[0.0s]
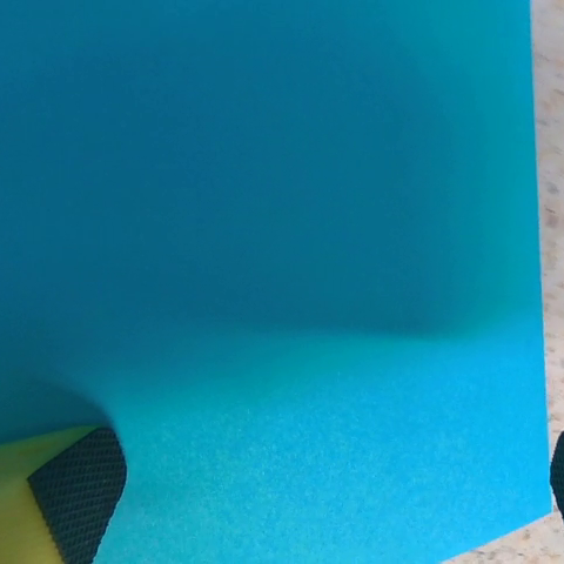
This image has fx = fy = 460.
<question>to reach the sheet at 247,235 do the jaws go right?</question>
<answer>Nope</answer>
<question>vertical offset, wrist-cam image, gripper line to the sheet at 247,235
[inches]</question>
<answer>Up: 1.5 inches</answer>
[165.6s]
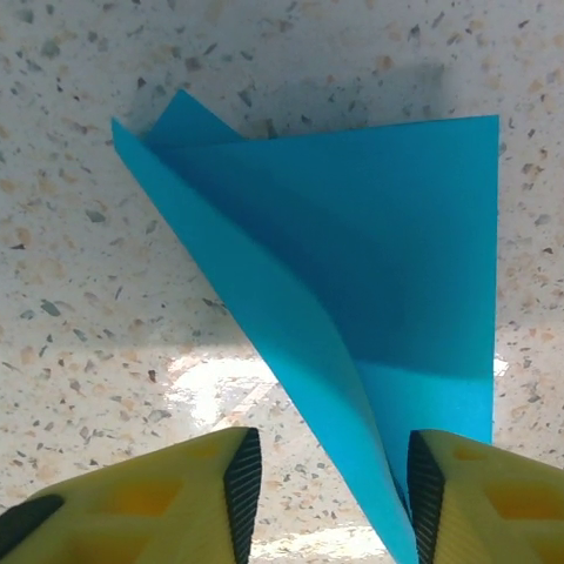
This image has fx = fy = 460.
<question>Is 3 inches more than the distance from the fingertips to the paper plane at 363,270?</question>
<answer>Yep</answer>
